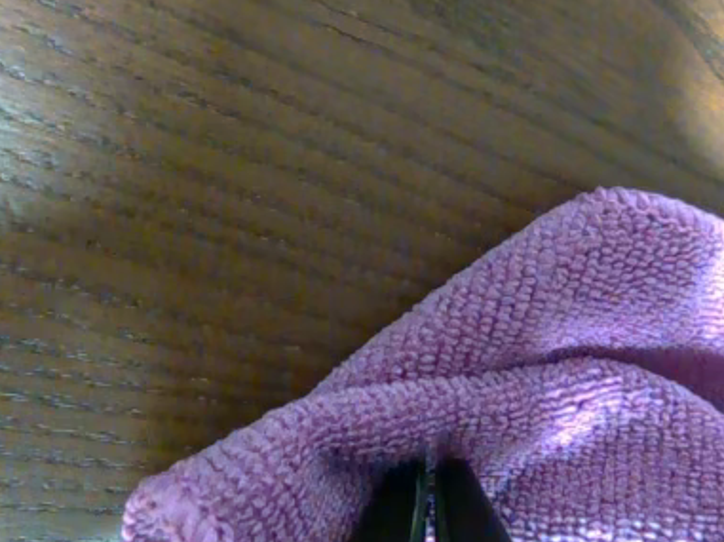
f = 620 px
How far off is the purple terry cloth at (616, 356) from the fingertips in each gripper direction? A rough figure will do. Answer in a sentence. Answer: Head 3 centimetres to the right, 2 centimetres up and 1 centimetre forward.
